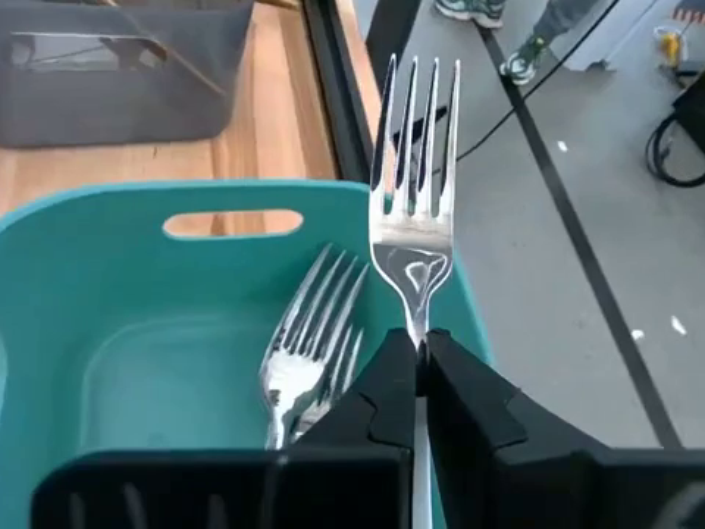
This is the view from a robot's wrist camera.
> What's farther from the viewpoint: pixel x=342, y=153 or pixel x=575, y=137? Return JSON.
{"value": "pixel x=575, y=137"}
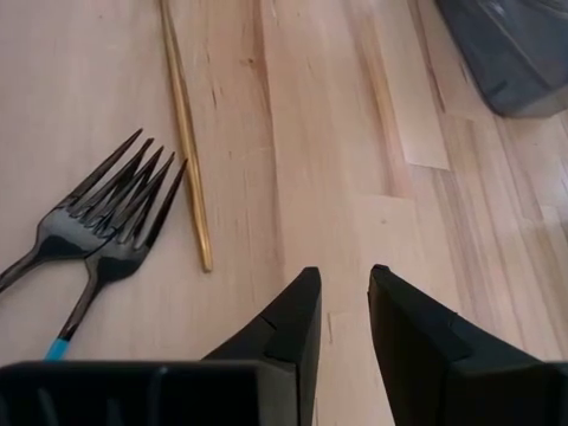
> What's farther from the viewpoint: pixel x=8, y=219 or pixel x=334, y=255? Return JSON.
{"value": "pixel x=334, y=255"}
